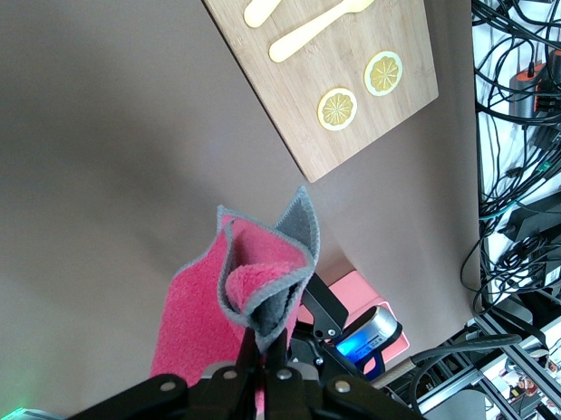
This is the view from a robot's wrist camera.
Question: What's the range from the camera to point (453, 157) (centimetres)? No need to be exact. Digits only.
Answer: 63

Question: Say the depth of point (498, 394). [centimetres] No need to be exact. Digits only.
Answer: 138

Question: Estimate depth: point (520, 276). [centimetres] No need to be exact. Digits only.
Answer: 99

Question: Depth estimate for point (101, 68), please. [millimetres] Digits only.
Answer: 367

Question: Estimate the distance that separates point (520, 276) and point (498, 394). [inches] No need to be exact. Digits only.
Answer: 28

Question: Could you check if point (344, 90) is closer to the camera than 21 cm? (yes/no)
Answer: No.

